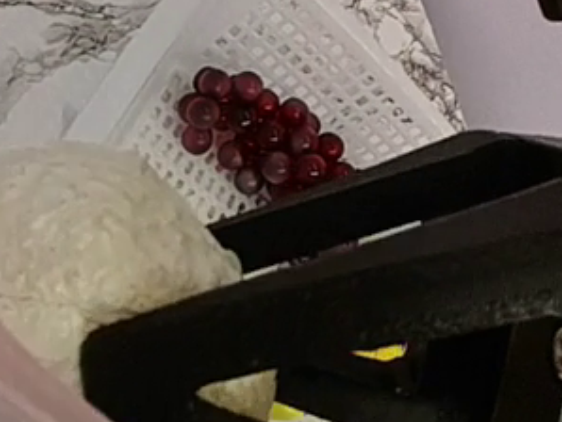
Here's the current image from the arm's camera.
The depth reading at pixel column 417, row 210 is 5 inches.
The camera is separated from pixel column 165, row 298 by 4 inches.
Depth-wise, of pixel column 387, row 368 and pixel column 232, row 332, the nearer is pixel column 232, row 332.
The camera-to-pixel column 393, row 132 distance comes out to 17 inches.
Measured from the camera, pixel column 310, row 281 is 3 inches away.
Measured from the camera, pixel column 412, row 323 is 3 inches away.
